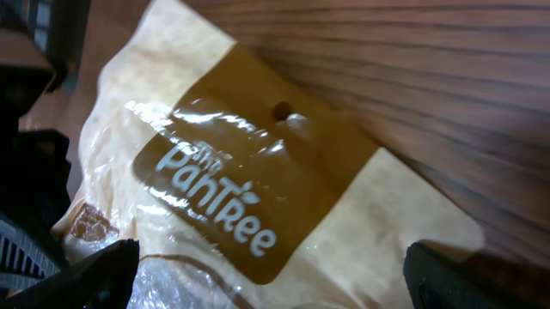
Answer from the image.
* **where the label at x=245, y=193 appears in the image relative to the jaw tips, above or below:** above
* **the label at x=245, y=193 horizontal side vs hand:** left
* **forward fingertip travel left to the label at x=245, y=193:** 0.036 m
